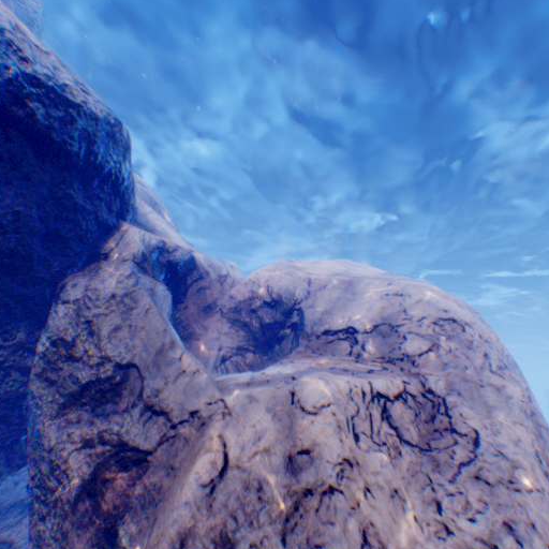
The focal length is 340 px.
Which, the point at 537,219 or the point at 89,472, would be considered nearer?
the point at 89,472

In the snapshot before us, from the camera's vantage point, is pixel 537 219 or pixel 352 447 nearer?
pixel 352 447

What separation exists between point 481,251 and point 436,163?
8.48m

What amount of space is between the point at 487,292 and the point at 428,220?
11.6 m

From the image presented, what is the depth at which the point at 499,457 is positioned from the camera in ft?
10.3

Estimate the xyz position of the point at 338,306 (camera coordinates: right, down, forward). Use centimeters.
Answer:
(105, 51, 561)

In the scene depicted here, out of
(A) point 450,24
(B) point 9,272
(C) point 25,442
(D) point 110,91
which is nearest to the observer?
(B) point 9,272

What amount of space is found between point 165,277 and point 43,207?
1.79 metres

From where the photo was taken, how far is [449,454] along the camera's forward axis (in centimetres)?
325

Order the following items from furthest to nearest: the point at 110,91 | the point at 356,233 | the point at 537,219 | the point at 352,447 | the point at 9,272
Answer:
the point at 356,233, the point at 537,219, the point at 110,91, the point at 9,272, the point at 352,447

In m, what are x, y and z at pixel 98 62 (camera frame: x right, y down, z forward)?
(-5.62, -6.78, 11.02)

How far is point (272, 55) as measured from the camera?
9661mm

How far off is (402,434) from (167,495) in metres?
2.27

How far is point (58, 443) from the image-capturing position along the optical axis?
11.5 feet

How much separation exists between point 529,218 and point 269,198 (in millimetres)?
11846

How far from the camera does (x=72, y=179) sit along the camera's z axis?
4.03 metres

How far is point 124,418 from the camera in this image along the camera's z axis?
3.61 metres

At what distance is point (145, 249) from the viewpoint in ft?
15.2

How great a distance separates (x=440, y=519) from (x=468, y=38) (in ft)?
33.4

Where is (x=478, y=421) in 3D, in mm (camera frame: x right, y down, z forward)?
(2080, 1496, 3454)

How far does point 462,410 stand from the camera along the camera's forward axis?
11.7ft

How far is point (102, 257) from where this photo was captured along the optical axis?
4478 mm

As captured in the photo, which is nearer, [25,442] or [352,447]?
[352,447]
